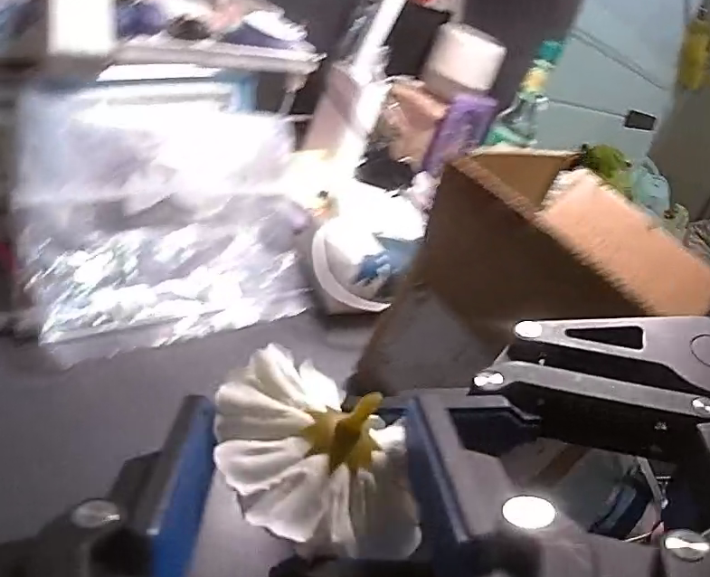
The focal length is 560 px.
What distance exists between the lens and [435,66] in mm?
666

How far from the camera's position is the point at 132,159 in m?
0.340

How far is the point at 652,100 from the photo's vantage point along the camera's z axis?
63.82 inches

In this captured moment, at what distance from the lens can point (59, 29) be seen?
0.268 meters

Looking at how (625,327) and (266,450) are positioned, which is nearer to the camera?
(266,450)

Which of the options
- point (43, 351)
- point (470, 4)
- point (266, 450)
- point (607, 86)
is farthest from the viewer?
point (607, 86)

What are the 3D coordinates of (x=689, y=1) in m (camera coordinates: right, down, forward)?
(1.312, -1.069, 1.633)

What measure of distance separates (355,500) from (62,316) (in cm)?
25.5

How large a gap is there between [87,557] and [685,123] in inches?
116.33

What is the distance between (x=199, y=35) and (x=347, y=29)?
0.303 meters

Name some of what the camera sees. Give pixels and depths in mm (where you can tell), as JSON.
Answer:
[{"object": "clear plastic bag", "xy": [151, 241]}, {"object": "cardboard box", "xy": [540, 250], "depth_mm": 252}, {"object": "white fabric flower", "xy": [314, 467], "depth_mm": 116}]

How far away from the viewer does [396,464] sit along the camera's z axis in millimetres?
117

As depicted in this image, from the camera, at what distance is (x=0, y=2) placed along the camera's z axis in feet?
0.855

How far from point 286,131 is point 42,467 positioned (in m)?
0.313

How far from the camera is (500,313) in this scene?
28.3 centimetres

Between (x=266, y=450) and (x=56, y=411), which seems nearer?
(x=266, y=450)

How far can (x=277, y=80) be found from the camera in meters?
0.446

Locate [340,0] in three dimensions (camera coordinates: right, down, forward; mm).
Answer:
(-13, -363, 635)
